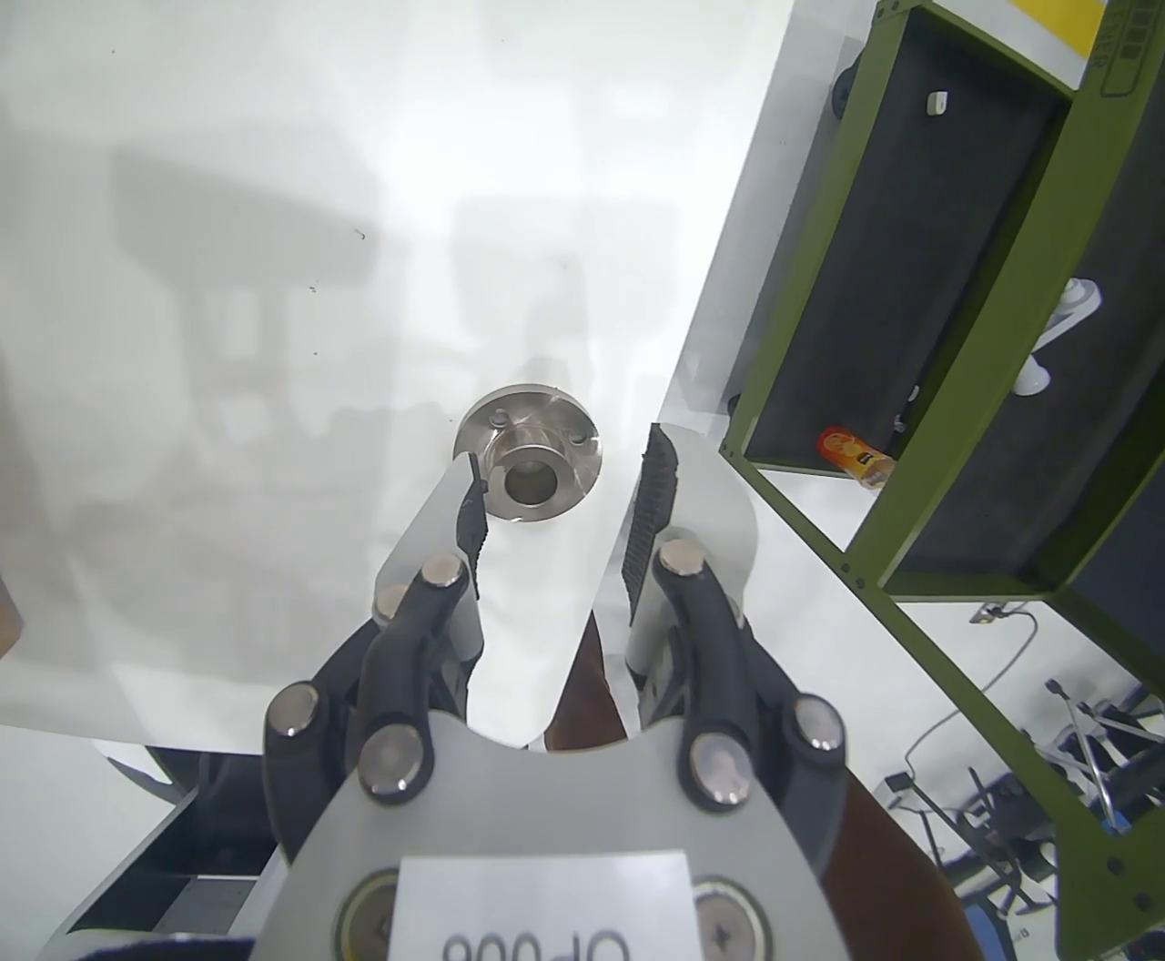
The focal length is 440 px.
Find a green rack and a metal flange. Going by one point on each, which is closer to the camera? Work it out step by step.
Green rack: pixel (912, 363), depth ~ 70.9 cm
Metal flange: pixel (527, 463), depth ~ 15.3 cm
Compare the depths: 15.3 < 70.9
Closer to the camera: metal flange
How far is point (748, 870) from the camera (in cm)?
4.7
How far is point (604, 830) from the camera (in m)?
0.051
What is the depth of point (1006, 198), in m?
0.601
